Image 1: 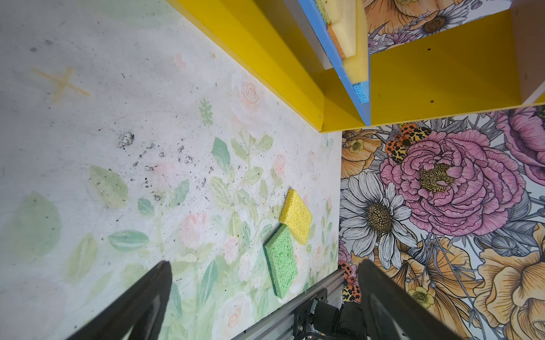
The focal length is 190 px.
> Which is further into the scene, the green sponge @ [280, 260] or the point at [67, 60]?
the green sponge @ [280, 260]
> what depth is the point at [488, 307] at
about 54.5 centimetres
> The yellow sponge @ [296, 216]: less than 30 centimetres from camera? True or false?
false
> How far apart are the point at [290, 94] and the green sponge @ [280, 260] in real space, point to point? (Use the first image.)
about 33.4 centimetres
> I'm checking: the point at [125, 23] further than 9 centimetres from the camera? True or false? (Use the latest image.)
true
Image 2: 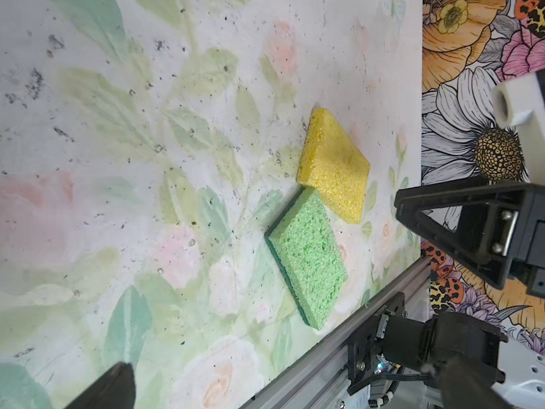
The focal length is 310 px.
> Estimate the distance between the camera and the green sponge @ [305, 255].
about 28.9 centimetres
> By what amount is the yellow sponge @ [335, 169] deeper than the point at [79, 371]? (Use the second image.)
about 16.0 centimetres
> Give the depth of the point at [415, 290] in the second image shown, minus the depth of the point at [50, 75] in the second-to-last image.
46.5 centimetres
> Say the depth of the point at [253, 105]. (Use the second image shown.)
about 25.5 centimetres
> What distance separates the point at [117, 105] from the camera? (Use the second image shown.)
about 17.6 centimetres
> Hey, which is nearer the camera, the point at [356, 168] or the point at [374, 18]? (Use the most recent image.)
the point at [356, 168]
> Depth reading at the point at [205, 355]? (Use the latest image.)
about 22.8 centimetres
